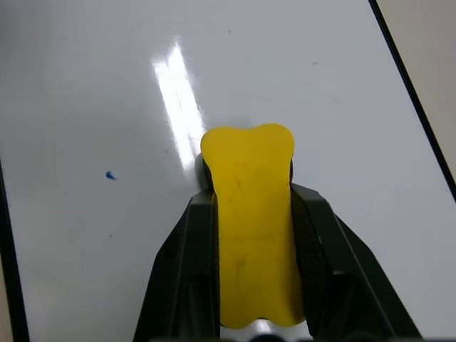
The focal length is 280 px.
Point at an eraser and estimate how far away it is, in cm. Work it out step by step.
Position in the image: (250, 214)
Endpoints: (247, 128), (257, 318)
Size in pixels = sqrt((257 - 247)^2 + (318 - 128)^2) = 190 px
True size ≈ 6.1 cm
Depth = focal length * true size / size in pixels = 280 * 6.1 / 190 = 9.0 cm
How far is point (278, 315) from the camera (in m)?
0.080
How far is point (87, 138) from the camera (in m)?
0.111
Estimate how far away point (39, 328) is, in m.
0.092
